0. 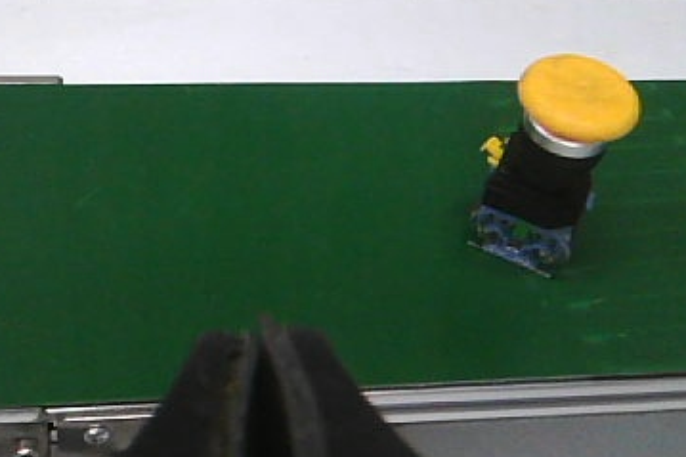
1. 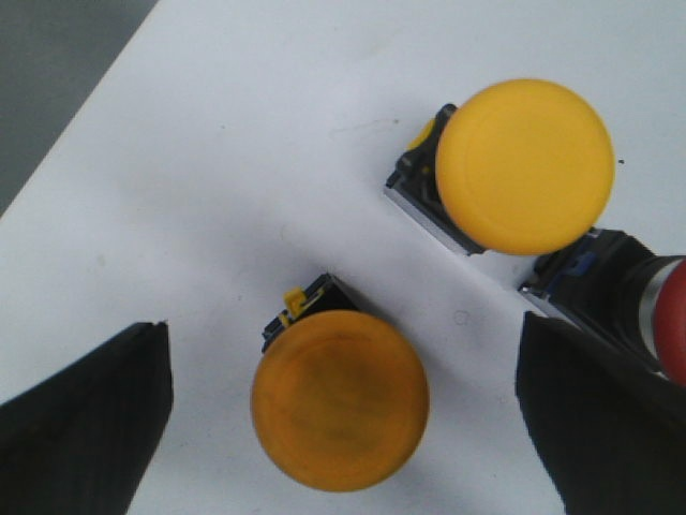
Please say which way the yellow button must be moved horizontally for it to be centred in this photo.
left
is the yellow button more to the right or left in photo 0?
right
